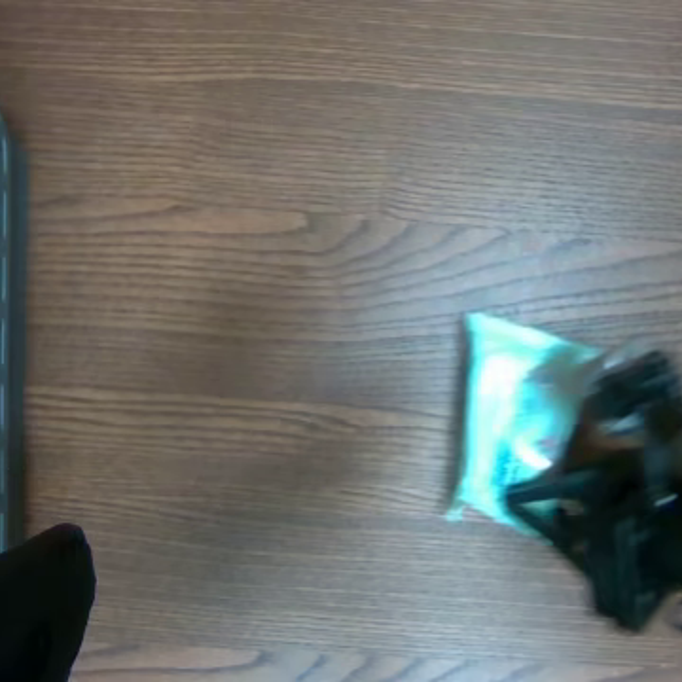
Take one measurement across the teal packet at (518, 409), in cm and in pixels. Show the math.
True size ≈ 12.7 cm
Opposite edges: (497, 519), (534, 330)
Apparent size = √((534 − 497)² + (519 − 330)²) = 193 px
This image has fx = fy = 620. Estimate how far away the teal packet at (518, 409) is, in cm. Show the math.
Distance = focal length × true size ÷ apparent size = 620 × 12.7 ÷ 193 = 40.8 cm
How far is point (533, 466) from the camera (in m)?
0.402
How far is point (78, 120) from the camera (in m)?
0.396
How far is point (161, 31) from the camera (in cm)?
39.9
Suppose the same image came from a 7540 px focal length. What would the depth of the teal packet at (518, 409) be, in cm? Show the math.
Distance = focal length × true size ÷ apparent size = 7540 × 12.7 ÷ 193 = 496.2 cm
